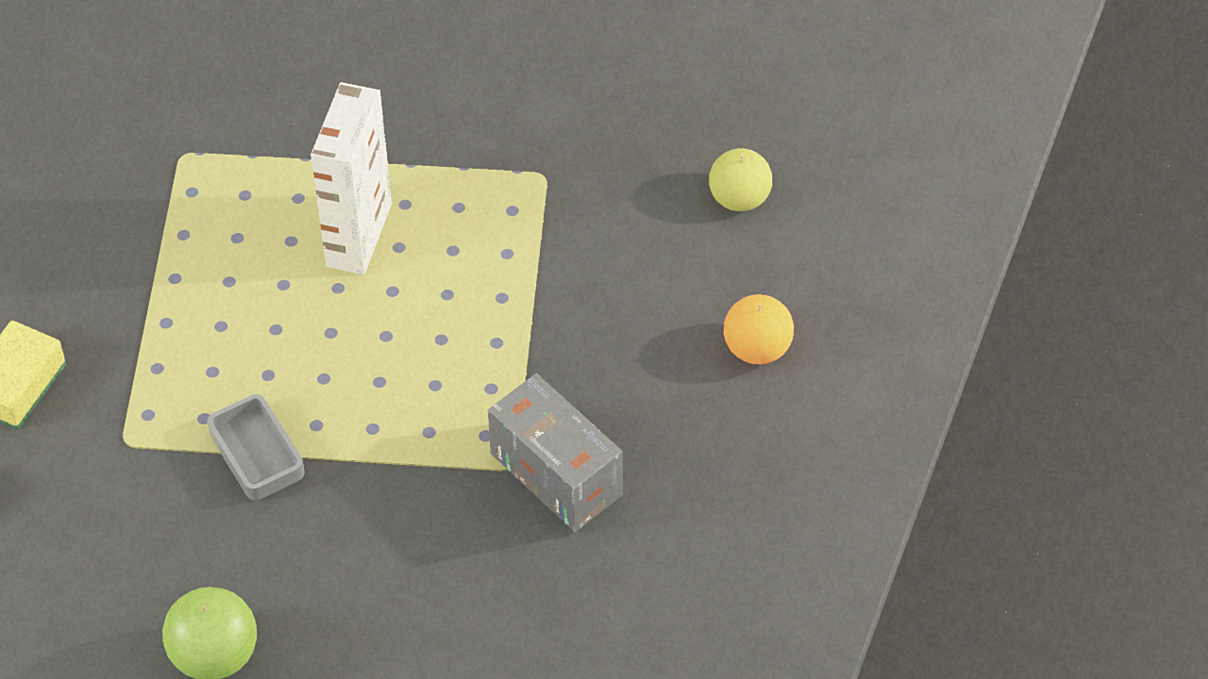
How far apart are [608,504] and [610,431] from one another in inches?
3.38

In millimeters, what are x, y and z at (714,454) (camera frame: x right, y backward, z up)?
(104, -2819, -108)

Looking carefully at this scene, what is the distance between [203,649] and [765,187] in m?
0.74

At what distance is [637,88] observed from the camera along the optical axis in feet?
10.09

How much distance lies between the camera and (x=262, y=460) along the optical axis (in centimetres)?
281.0

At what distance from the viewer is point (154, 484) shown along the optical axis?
9.195ft

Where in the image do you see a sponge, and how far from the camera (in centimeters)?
(25, 371), 282.8 centimeters

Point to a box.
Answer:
(351,177)

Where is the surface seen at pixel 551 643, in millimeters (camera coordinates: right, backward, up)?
(-47, -2703, -274)

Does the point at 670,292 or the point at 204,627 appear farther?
the point at 670,292

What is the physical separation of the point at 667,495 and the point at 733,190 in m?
0.33

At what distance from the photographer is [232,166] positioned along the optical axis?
301.6cm

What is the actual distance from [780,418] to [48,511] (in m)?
0.69

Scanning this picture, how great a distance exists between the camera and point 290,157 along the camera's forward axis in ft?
9.93

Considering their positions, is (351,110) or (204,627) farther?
(351,110)

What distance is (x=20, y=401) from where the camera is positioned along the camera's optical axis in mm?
2818

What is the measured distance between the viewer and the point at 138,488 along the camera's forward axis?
2.80 m

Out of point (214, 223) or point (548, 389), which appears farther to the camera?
point (214, 223)

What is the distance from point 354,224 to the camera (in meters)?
2.87
